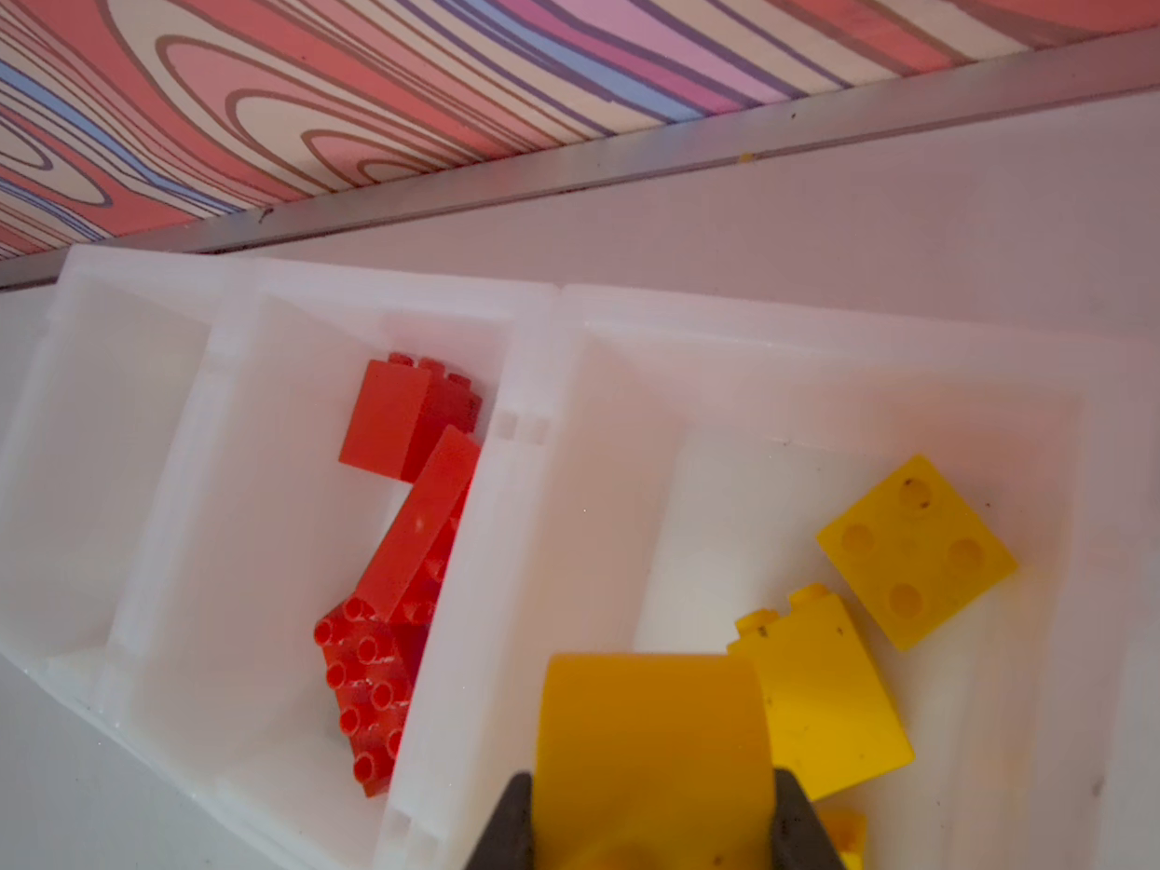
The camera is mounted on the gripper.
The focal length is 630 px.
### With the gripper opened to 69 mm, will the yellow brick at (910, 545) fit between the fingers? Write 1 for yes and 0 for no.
1

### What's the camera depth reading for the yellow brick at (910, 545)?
About 146 mm from the camera.

